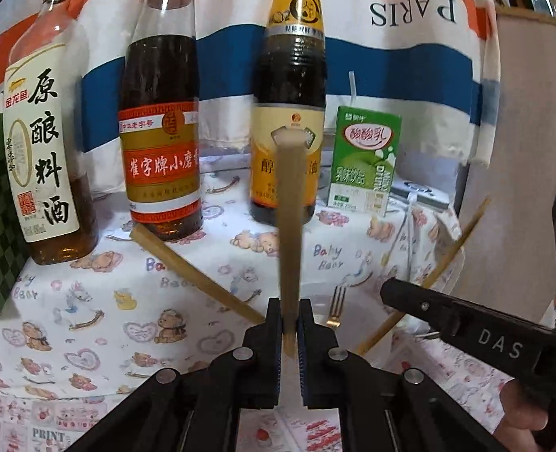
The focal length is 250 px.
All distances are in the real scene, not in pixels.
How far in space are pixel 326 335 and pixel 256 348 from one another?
28 mm

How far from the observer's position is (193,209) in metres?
0.184

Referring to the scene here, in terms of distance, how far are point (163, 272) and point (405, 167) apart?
37.7 centimetres

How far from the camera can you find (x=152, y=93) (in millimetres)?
131

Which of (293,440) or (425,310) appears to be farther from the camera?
(293,440)

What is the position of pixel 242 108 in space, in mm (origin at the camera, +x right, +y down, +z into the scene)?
(-30, -97, 186)

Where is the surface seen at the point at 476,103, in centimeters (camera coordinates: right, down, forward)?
(25.7, -16.8, 21.8)

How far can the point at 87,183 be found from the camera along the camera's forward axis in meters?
0.156

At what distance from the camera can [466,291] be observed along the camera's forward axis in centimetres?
29.4

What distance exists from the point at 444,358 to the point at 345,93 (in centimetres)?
33.1

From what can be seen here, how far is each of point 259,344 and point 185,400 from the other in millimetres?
34

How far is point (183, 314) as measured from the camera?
0.573 feet

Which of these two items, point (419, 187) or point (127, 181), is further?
point (419, 187)

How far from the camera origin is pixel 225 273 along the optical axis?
0.579 feet

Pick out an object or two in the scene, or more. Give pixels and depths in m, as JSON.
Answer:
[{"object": "fork", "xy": [336, 307], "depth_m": 0.207}, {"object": "counter", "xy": [84, 315], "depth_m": 0.133}, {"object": "green drink carton", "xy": [363, 157], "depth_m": 0.229}]

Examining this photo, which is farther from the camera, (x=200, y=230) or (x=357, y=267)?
(x=357, y=267)

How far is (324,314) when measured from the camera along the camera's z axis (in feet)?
0.689

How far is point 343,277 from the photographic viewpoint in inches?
9.22
